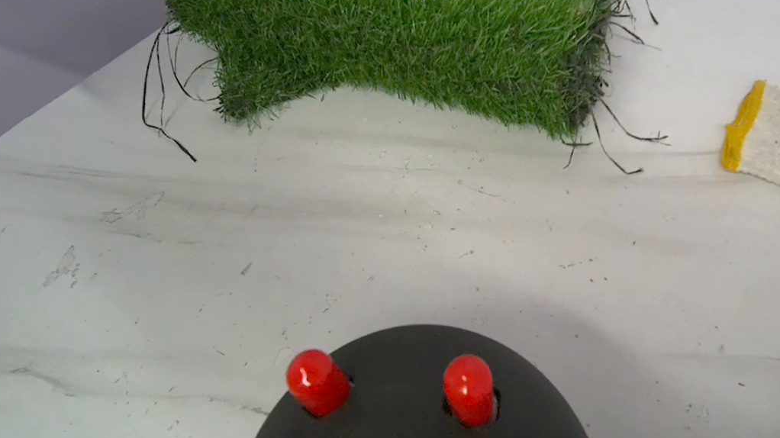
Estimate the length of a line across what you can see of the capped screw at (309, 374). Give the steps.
Actual size ≈ 1.6 cm
Opposite edges: (294, 357), (338, 407)
Apparent size = √((338 − 294)² + (407 − 357)²) = 67 px
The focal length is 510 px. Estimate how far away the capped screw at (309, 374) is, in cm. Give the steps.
Depth = focal length × actual size ÷ apparent size = 510 × 1.6 ÷ 67 = 12.2 cm
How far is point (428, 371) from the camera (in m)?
0.141
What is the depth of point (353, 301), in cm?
29.0
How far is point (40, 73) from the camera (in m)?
0.466
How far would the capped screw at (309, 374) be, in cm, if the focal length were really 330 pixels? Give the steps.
Depth = focal length × actual size ÷ apparent size = 330 × 1.6 ÷ 67 = 7.9 cm
